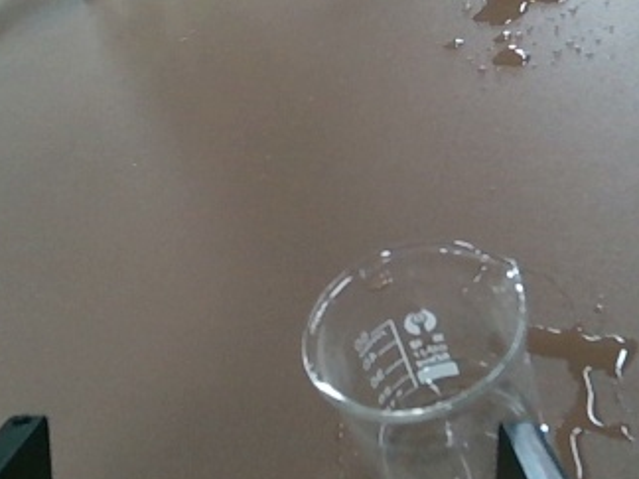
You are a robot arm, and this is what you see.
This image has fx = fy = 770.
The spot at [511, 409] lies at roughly 17.8 cm from the camera.
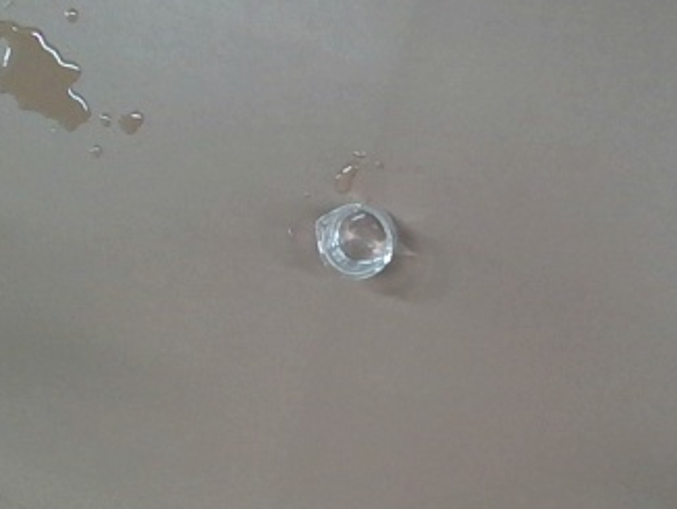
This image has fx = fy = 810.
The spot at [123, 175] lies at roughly 61.5 cm from the camera.
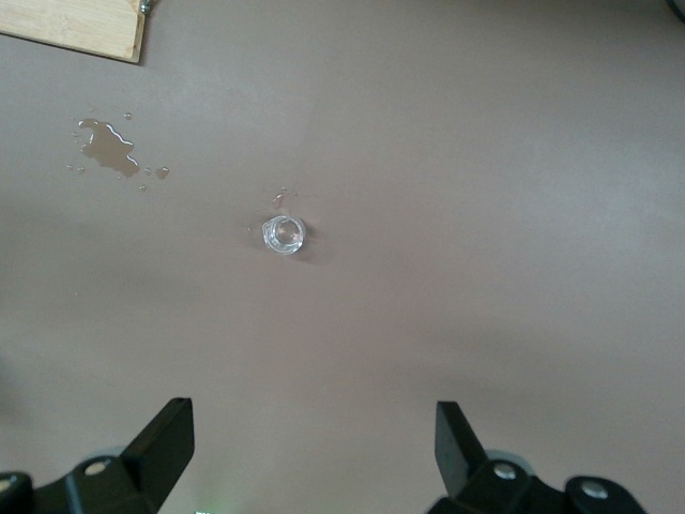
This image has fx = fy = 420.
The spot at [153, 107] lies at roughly 55.1 cm from the camera.
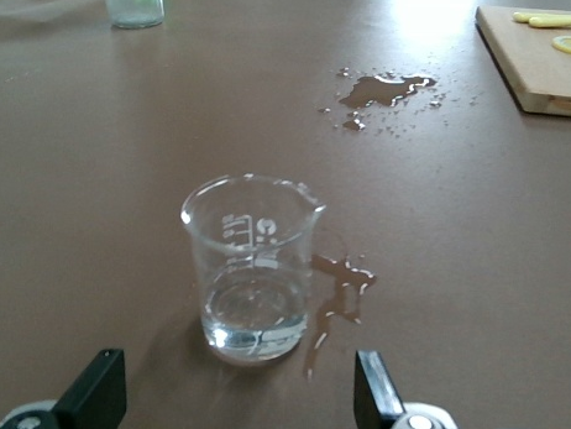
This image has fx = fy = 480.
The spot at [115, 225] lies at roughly 25.9 cm from the camera.
